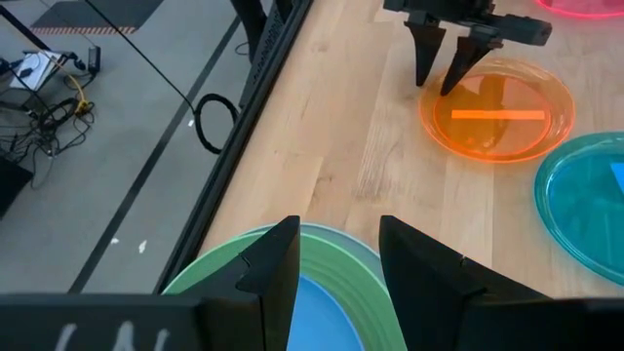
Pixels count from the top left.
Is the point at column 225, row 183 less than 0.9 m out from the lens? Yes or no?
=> Yes.
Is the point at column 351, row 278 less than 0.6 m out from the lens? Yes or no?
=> Yes.
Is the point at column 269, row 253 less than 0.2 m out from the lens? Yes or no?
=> Yes.
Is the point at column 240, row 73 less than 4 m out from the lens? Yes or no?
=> Yes.
